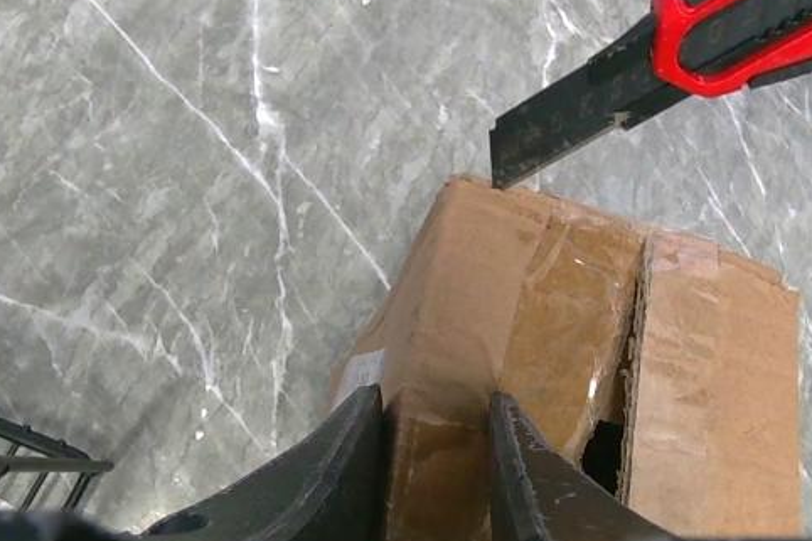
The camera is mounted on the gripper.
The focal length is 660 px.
Question: How far is the box at (563, 305) displaced sideways from the gripper fingers?
1. left 0.029 m 2. right 0.029 m
Answer: 2.

Question: What is the forward (approach-axis) distance from the jaw tips to the box at (563, 305)?
1. 0.045 m 2. 0.021 m 3. 0.097 m 4. 0.209 m
Answer: 2.

